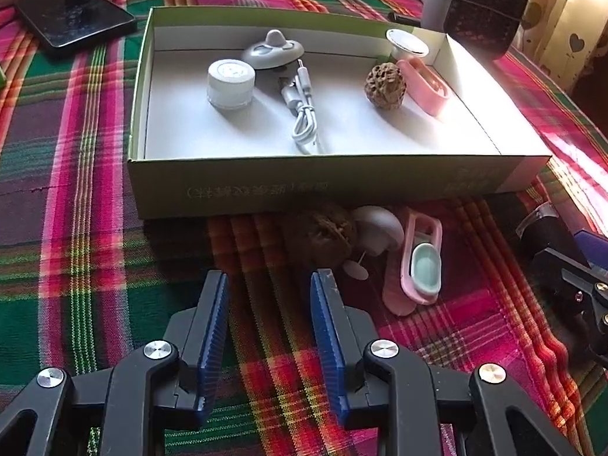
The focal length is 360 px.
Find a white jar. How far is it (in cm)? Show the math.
Location: (231, 82)
Edge pixels: (208, 85), (254, 86)
Apparent size = √((254 − 208)² + (86 − 85)²) = 46 px
Actual size ≈ 2.6 cm
Distance from the camera = focal length × actual size ÷ apparent size = 360 × 2.6 ÷ 46 = 20.3 cm
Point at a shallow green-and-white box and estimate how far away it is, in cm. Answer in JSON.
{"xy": [328, 189], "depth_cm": 15.4}
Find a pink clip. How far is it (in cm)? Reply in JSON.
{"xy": [427, 86], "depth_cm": 22.6}
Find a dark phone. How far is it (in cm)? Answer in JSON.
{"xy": [73, 16], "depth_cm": 24.9}
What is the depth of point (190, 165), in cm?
12.7
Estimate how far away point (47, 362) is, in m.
0.104
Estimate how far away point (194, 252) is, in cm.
14.5
